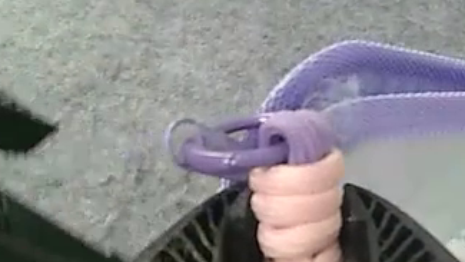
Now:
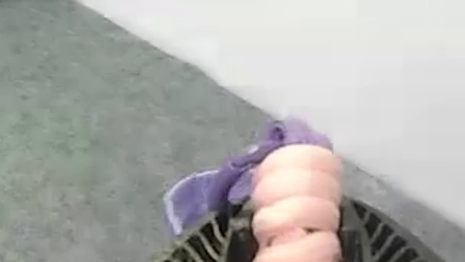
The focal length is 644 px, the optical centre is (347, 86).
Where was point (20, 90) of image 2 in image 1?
out of view
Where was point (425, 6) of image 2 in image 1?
out of view
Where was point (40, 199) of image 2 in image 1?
out of view
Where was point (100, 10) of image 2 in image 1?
out of view
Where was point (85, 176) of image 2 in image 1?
out of view
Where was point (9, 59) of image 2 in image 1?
out of view
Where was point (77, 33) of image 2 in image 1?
out of view
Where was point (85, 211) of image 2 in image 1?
out of view
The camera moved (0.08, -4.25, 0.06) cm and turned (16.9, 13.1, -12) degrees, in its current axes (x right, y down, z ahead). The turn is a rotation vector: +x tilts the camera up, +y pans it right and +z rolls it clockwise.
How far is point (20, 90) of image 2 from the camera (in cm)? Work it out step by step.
In image 1: out of view, so can't triangulate
Estimated depth ≈ 48.7 cm
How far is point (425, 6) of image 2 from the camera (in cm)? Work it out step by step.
In image 1: out of view, so can't triangulate
Estimated depth ≈ 45.6 cm
